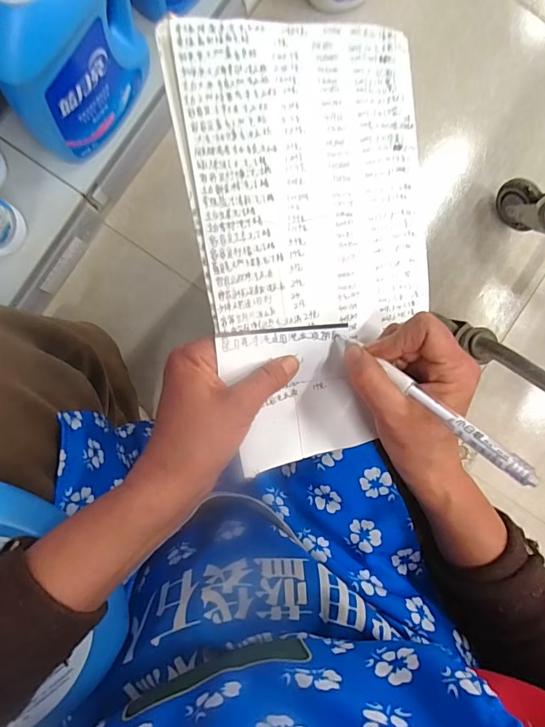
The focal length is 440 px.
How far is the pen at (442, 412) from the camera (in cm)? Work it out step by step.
Opposite edges: (334, 336), (538, 483)
True size across the line of sight ≈ 14.8 cm
Apparent size = √((538 − 334)² + (483 − 336)²) = 251 px
Distance from the camera = focal length × true size ÷ apparent size = 440 × 14.8 ÷ 251 = 25.9 cm
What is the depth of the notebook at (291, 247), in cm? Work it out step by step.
Opposite edges: (275, 20), (353, 447)
True size across the line of sight ≈ 29.0 cm
Apparent size = √((353 − 275)² + (447 − 20)²) = 434 px
Distance from the camera = focal length × true size ÷ apparent size = 440 × 29.0 ÷ 434 = 29.4 cm
